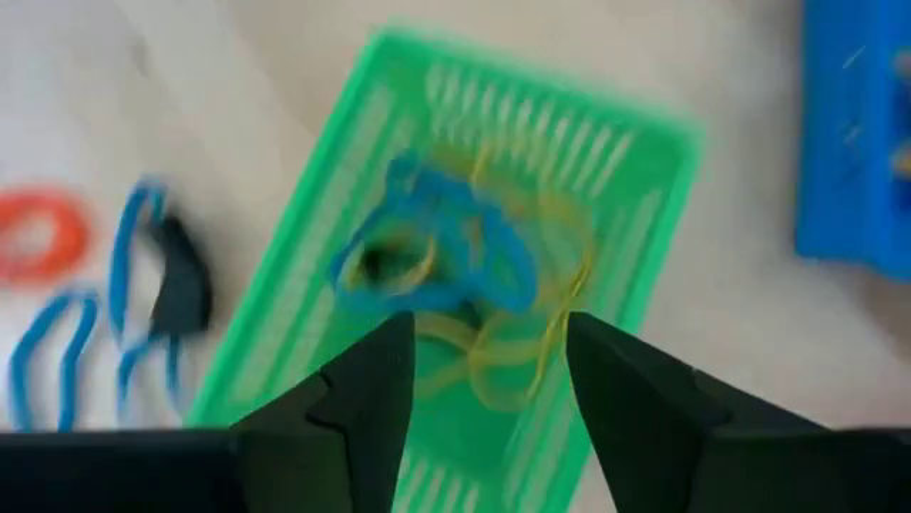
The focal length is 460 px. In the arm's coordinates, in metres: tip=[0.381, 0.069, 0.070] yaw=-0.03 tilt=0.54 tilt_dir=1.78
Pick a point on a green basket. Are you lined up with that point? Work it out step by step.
Green basket: pixel (432, 93)
Going straight down, the gripper lands at: (507, 332)
Error right in the image ~ -0.028 m
Error up in the image ~ 0.090 m
Image right, in the arm's axes = (cos(yaw), sin(yaw)) = (cos(-0.03), sin(-0.03)) = (1.000, -0.030)
Image up, in the arm's axes = (-sin(yaw), cos(yaw)) = (0.030, 1.000)
Move = error right * image right + error up * image up = -0.028 * (1.000, -0.030) + 0.090 * (0.030, 1.000) = (-0.025, 0.091) m
Goal = tip + move = (0.381, 0.069) + (-0.025, 0.091) = (0.356, 0.160) m
Length of the move = sqrt((-0.025)**2 + 0.091**2) = 0.094 m
Lined up (within 0.02 m)? 0.094 >= 0.02, so no
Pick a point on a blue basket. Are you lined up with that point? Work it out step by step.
Blue basket: pixel (856, 191)
Going straight down, the gripper lands at: (507, 332)
Error right in the image ~ 0.114 m
Error up in the image ~ 0.045 m
Image right, in the arm's axes = (cos(yaw), sin(yaw)) = (cos(-0.03), sin(-0.03)) = (1.000, -0.030)
Image up, in the arm's axes = (-sin(yaw), cos(yaw)) = (0.030, 1.000)
Move = error right * image right + error up * image up = 0.114 * (1.000, -0.030) + 0.045 * (0.030, 1.000) = (0.115, 0.042) m
Goal = tip + move = (0.381, 0.069) + (0.115, 0.042) = (0.496, 0.111) m
Length of the move = sqrt(0.115**2 + 0.042**2) = 0.122 m
Lined up (within 0.02 m)? 0.122 >= 0.02, so no
